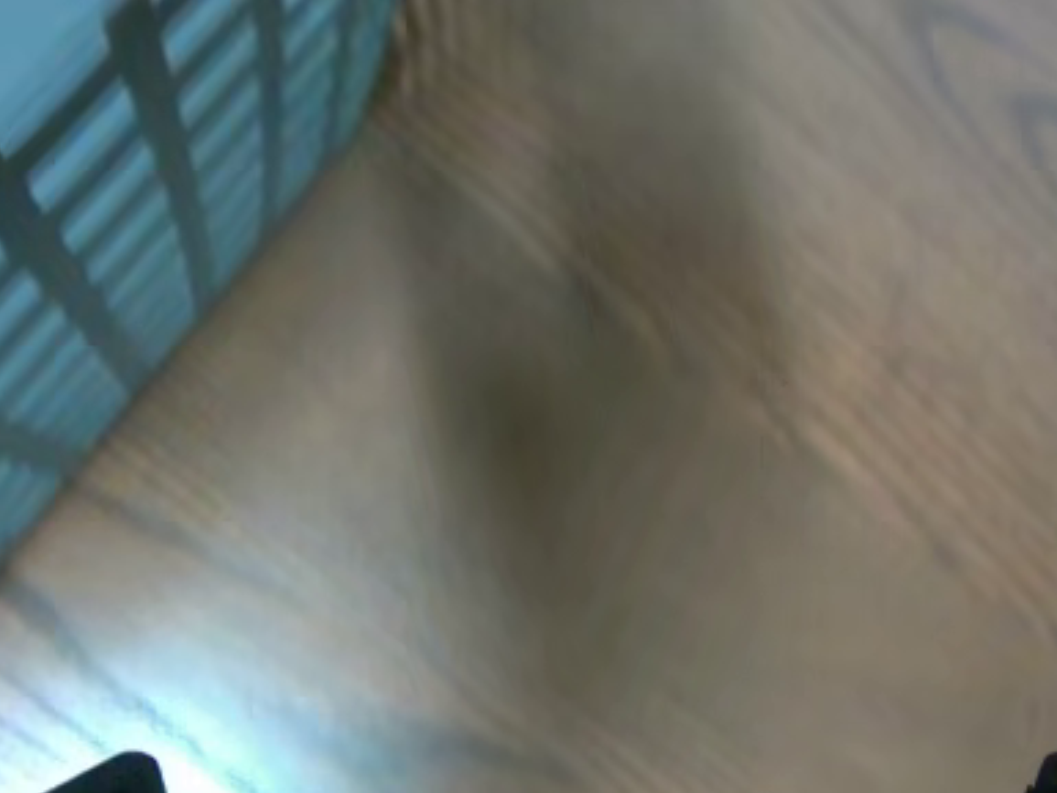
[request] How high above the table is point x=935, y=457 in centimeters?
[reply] 0.0 cm
